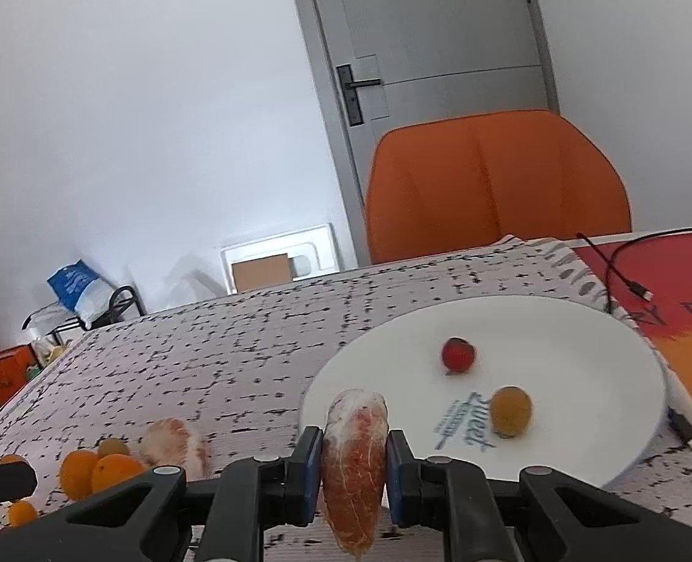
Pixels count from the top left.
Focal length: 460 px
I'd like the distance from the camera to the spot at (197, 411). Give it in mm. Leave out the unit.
340

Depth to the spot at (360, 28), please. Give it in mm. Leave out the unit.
1519

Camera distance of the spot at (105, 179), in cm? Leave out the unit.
178.9

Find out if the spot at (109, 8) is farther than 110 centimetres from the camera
yes

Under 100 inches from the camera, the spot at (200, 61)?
yes

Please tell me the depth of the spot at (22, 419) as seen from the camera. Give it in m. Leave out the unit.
0.399

